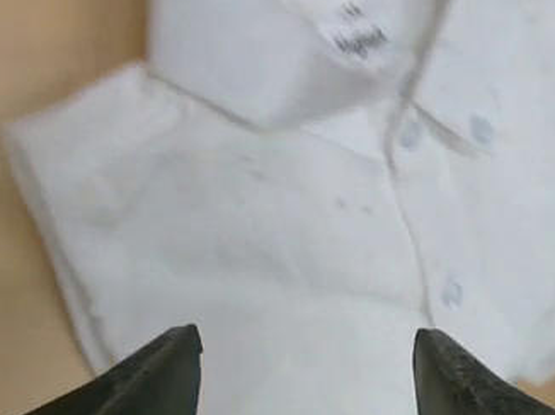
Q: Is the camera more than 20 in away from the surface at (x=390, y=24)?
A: No
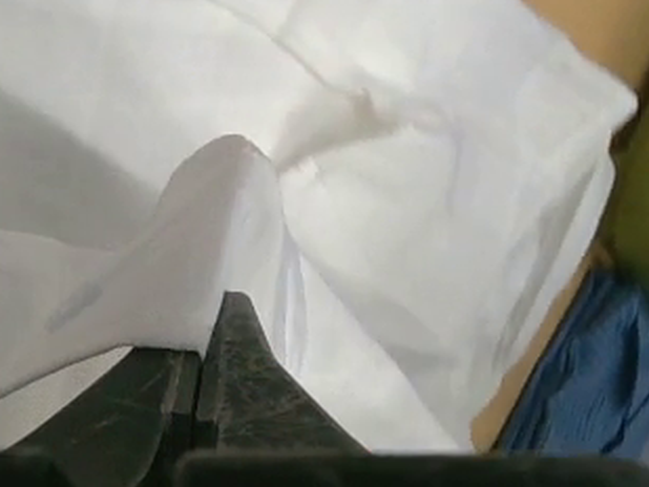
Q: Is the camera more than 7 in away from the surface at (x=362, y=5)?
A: Yes
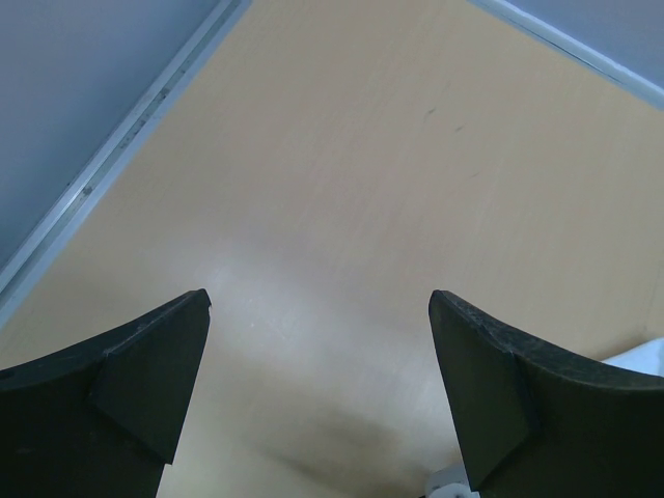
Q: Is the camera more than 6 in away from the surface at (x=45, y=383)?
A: No
